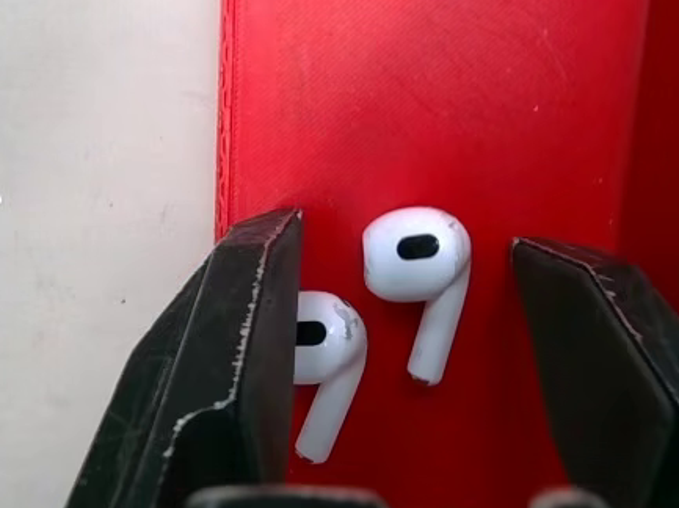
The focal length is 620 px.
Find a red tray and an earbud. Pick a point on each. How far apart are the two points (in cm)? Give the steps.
Red tray: pixel (455, 38), depth ≈ 10.7 cm
Earbud: pixel (416, 246), depth ≈ 9.8 cm
Offset across the image ≈ 3.6 cm
Depth offset = 10.7 - 9.8 = 0.9 cm
Distance = sqrt(offset across the image^2 + depth offset^2) = sqrt(3.6^2 + 0.9^2) = 3.7 cm
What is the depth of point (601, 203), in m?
0.110
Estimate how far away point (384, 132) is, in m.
0.106
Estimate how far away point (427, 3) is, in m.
0.106
